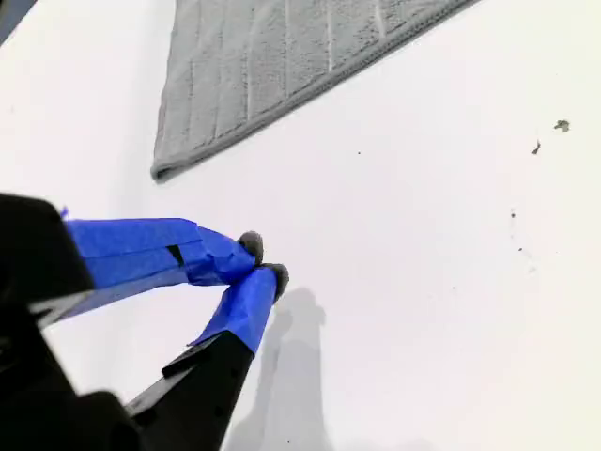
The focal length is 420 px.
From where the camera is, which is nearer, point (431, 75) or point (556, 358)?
point (556, 358)

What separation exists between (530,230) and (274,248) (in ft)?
0.319

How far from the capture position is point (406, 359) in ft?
0.442

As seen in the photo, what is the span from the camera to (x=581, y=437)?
4.05 inches

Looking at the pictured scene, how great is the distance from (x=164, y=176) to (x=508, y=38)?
189mm

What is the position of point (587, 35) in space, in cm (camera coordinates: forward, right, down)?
(13.1, 8.8, -5.9)

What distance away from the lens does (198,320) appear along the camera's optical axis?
0.193 m

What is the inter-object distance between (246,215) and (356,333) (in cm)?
8.0

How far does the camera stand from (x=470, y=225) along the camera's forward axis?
0.446 feet

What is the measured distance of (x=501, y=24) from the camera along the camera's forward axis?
0.149 meters

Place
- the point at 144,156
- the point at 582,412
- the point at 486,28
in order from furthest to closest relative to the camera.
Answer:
the point at 144,156 → the point at 486,28 → the point at 582,412

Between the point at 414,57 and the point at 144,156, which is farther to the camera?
the point at 144,156

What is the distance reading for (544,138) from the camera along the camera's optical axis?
0.429ft

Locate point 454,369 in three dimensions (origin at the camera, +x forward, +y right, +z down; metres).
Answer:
(0.125, 0.044, 0.043)

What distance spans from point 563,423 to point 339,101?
0.140 metres

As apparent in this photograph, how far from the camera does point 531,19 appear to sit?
143mm

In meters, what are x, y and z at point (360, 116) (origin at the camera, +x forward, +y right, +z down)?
(0.176, 0.023, -0.045)

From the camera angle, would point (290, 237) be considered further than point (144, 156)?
No

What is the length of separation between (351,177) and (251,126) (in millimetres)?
72

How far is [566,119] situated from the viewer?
0.129 m

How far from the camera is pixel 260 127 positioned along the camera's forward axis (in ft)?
0.701

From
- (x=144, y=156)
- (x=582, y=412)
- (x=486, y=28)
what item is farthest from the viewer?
(x=144, y=156)
